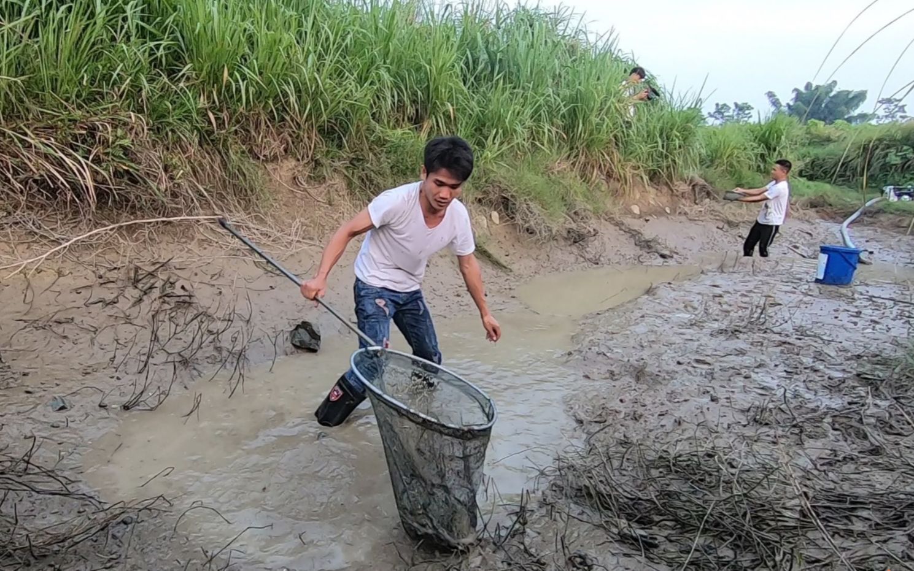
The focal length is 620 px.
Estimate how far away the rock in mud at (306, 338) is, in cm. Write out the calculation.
Edges: (305, 320), (305, 351)
Real size ≈ 20.1 cm
Size in the image = 351 − 320 = 31 px
Depth = focal length × real size / size in the image = 620 × 20.1 / 31 = 402.0 cm
